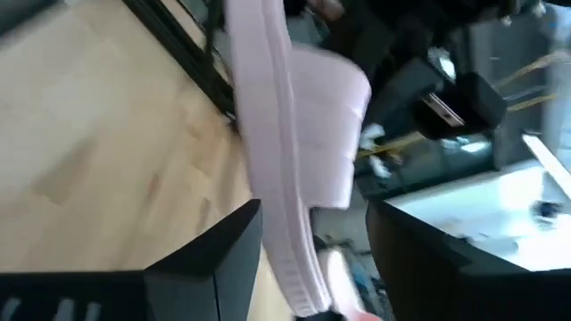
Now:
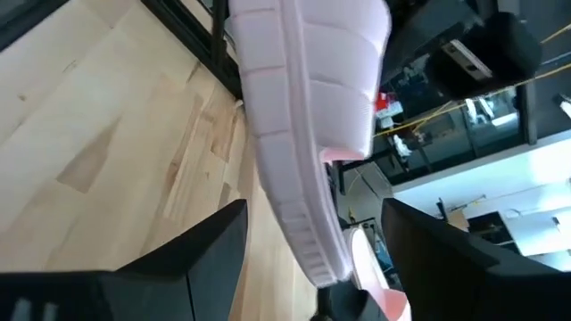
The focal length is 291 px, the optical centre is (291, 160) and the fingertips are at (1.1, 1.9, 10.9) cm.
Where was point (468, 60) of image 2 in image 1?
[444, 109]
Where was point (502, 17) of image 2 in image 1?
[470, 77]
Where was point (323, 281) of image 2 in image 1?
[305, 313]
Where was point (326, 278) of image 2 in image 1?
[308, 311]
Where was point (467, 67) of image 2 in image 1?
[443, 115]
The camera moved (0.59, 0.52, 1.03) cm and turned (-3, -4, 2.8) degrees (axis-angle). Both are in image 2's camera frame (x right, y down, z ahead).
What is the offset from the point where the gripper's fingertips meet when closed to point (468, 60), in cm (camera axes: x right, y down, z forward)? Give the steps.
Match in image 1: (444, 109)
Lens distortion: small, but the point shifts too little to triangulate reliably
Estimated depth ~ 18.5 cm
Right of the camera ~ 11.4 cm
Down from the camera ~ -6.5 cm
Offset = (right, down, depth) - fingertips = (11.4, -6.5, 18.5) - (1.1, 1.9, 10.9) = (10.3, -8.4, 7.6) cm
If I closed now, would that point be between the fingertips? no
